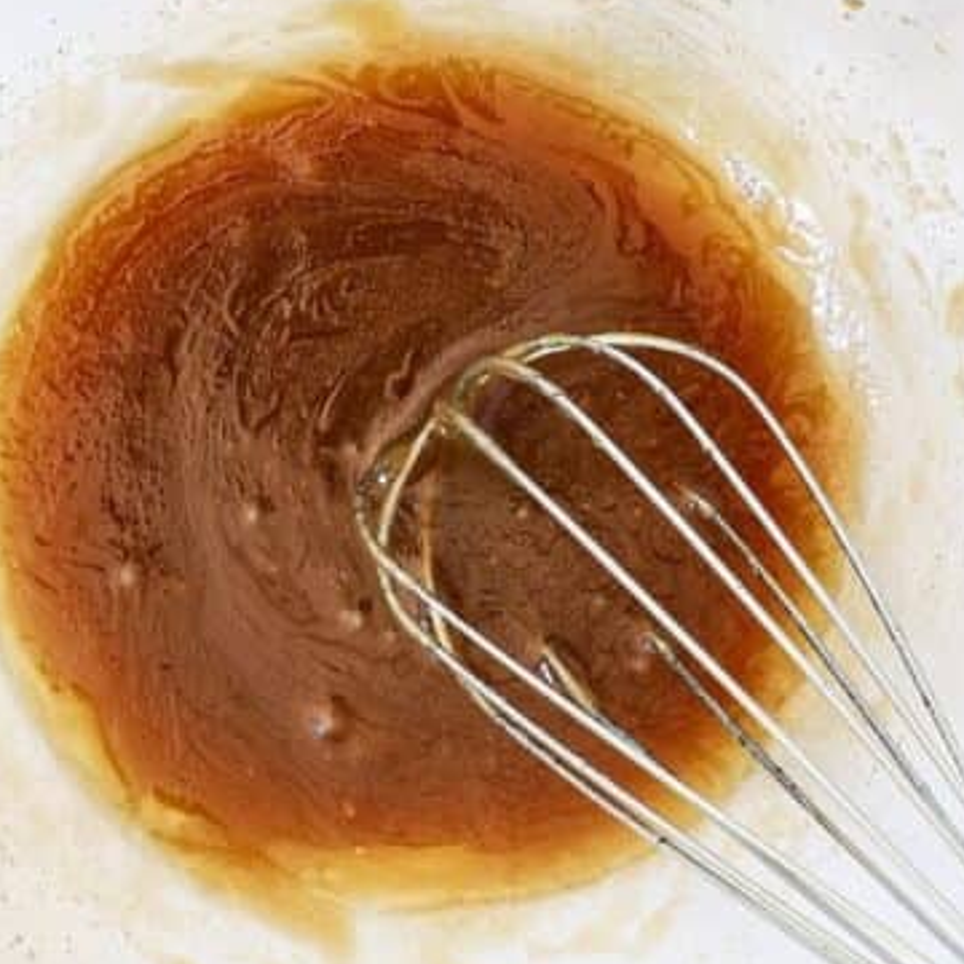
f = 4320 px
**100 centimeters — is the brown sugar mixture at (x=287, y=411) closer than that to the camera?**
yep

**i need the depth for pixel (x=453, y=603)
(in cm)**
roughly 61.1 centimeters

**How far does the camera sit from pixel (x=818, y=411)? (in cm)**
roughly 60.9 centimeters

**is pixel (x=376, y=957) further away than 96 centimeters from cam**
nope

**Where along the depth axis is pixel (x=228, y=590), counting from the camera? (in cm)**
roughly 60.8 centimeters

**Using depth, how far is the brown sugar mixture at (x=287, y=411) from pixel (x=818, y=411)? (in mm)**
roughly 75 millimeters

